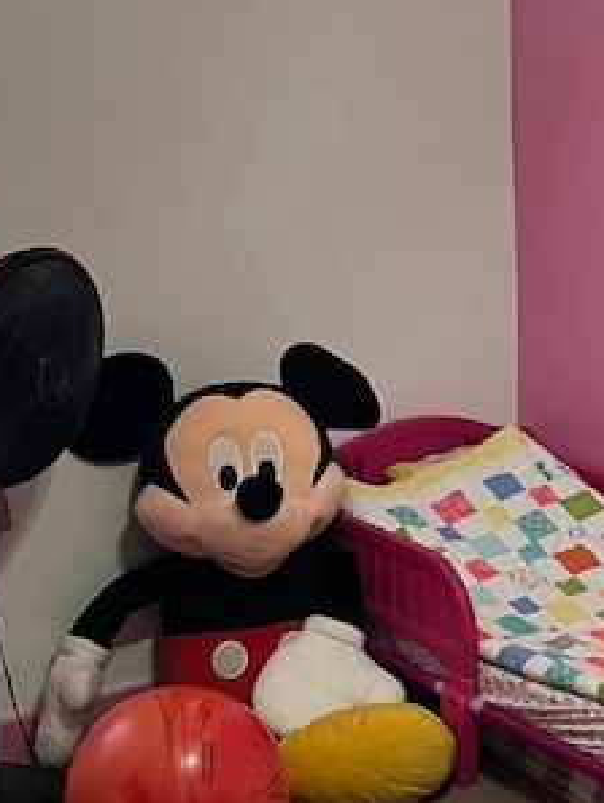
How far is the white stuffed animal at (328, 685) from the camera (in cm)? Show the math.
Edges: (254, 713), (390, 673)
True span ≈ 29.5 cm
Span in pixels = sqrt((390 - 254)^2 + (713 - 673)^2) = 142 px
Focal length ≈ 1700 px
Distance = focal length * true span / span in pixels = 1700 * 29.5 / 142 = 353.2 cm
